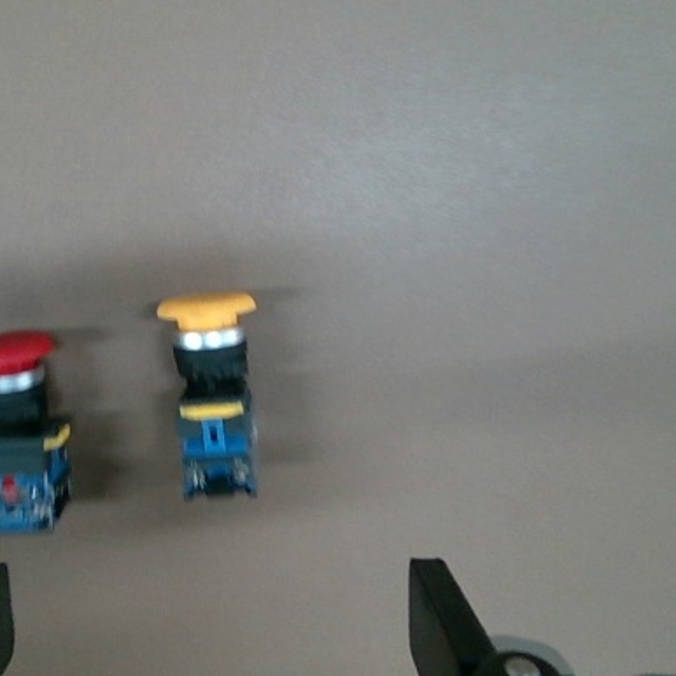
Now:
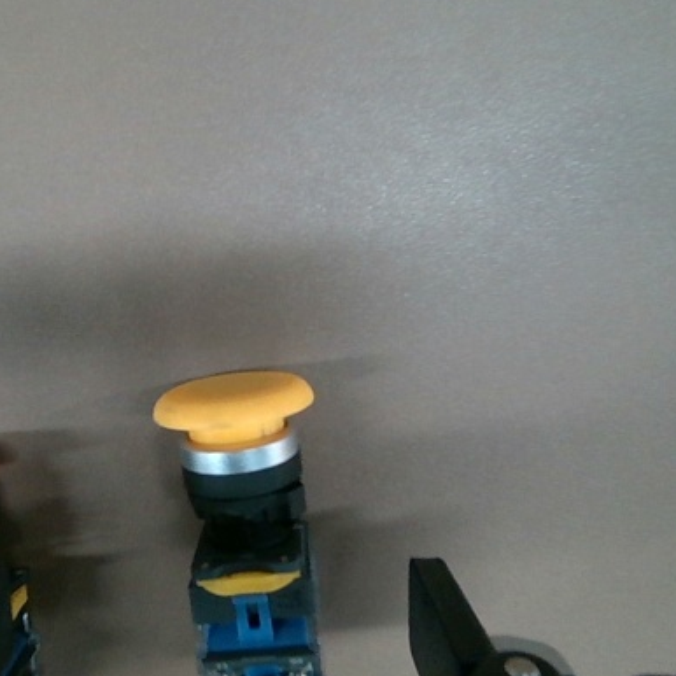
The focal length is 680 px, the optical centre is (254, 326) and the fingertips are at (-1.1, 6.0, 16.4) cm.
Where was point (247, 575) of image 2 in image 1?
[210, 407]
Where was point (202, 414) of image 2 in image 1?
[186, 310]
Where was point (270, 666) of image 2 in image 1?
[223, 465]
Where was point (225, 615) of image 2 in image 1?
[196, 432]
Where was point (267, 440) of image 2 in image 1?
[225, 327]
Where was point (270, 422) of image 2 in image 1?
[228, 317]
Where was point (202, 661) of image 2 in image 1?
[181, 460]
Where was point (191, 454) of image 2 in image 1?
[178, 336]
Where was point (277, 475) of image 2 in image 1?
[231, 350]
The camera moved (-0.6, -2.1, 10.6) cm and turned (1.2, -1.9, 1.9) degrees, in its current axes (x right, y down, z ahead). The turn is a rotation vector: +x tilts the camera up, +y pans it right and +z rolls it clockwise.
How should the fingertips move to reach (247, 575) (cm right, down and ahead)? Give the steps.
Match in image 1: (210, 407)
Lens distortion: small
Corrected for the turn = (210, 407) rotated by (-1.2, 1.9, -1.9) degrees = (235, 422)
Disparity in y = 422 - 575 = -153 px
Pixels from centre = 422 - 326 = 96 px
Depth = (focal length × move down - pixels from centre × move ahead) / disparity = (680 × (-2.1) - 96 × 10.6) / (-153) = (-1428 - 1017.6) / (-153) = -2445.6 / (-153) = 16.0 cm
Right of the camera = (x - centre x) × depth / focal length = (247 - 254) × 16.0 / 680 = -0.2 cm
Down from the camera = (y - centre y) × depth / focal length = (575 - 326) × 16.0 / 680 = 5.9 cm
Offset = (right, down, depth) - fingertips = (-0.2, 5.9, 16.0) - (-1.1, 6.0, 16.4) = (0.9, -0.1, -0.4) cm
Is that point where the fingertips would close? yes
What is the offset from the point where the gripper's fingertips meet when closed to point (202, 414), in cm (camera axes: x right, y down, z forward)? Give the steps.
Match in image 1: (186, 310)
Lens distortion: small
Corrected for the turn = (186, 310) rotated by (-1.2, 1.9, -1.9) degrees = (208, 326)
Disparity in y = 326 - 414 = -88 px
Pixels from centre = 326 - 326 = 0 px
Depth = (focal length × move down - pixels from centre × move ahead) / disparity = (680 × (-2.1) - 0 × 10.6) / (-88) = (-1428 - 0) / (-88) = -1428 / (-88) = 16.2 cm
Right of the camera = (x - centre x) × depth / focal length = (202 - 254) × 16.2 / 680 = -1.2 cm
Down from the camera = (y - centre y) × depth / focal length = (414 - 326) × 16.2 / 680 = 2.1 cm
Offset = (right, down, depth) - fingertips = (-1.2, 2.1, 16.2) - (-1.1, 6.0, 16.4) = (-0.1, -3.9, -0.2) cm
Is that point where the fingertips would close? no
